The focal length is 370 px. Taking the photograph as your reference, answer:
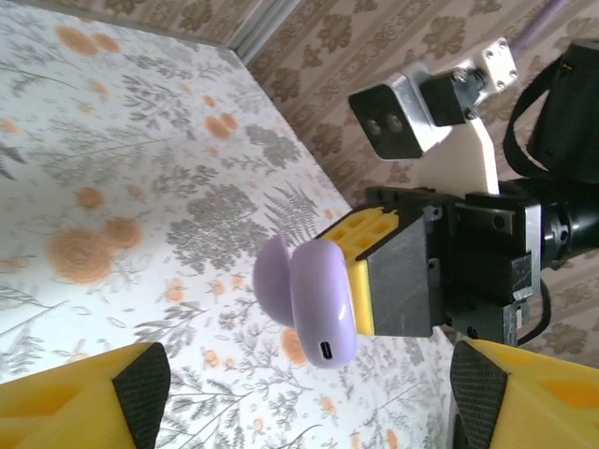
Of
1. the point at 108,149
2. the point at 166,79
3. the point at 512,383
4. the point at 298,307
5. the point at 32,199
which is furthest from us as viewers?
the point at 166,79

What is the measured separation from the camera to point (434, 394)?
0.533m

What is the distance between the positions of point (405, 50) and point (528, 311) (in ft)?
1.926

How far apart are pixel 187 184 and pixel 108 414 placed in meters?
0.349

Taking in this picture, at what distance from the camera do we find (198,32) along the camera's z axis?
2.087ft

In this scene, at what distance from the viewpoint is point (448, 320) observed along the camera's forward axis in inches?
7.32

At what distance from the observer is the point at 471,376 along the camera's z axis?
8.3cm

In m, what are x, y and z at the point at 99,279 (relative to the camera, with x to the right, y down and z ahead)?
(-0.152, 0.041, 0.272)

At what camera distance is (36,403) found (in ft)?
0.215

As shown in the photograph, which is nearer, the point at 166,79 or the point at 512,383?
the point at 512,383

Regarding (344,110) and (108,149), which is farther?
(344,110)

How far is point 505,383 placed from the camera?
71mm

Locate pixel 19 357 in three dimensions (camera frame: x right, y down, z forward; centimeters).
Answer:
(-16.7, 7.8, 21.2)

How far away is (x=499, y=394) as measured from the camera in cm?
7.3

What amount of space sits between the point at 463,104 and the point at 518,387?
12.3 centimetres

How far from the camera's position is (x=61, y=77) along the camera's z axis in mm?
351

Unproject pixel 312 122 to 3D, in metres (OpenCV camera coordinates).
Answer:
(0.019, -0.209, 0.740)

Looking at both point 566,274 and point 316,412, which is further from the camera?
point 566,274

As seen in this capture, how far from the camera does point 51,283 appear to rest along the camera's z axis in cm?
24.6

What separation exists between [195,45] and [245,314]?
18.13 inches

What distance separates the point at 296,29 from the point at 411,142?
2.075ft

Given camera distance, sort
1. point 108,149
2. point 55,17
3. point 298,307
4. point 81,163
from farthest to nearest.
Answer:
point 55,17
point 108,149
point 81,163
point 298,307

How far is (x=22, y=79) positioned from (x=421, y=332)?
38.2cm
